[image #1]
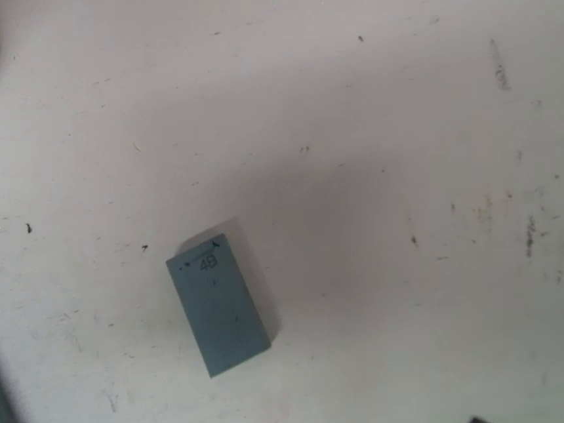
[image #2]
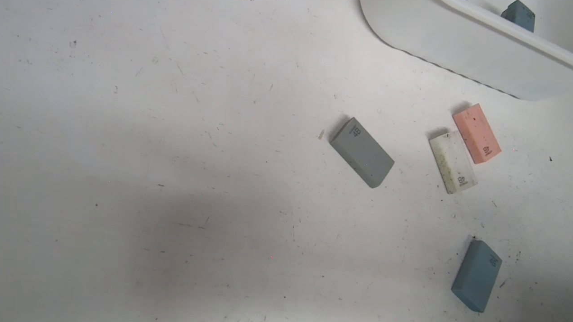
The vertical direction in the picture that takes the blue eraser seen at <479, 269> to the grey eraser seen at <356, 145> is up.
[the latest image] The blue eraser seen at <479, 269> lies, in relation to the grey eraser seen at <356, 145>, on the right side of it in the image.
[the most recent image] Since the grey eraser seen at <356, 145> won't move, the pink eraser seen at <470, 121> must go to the left in the image to meet it.
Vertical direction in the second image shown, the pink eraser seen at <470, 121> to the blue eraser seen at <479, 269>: down.
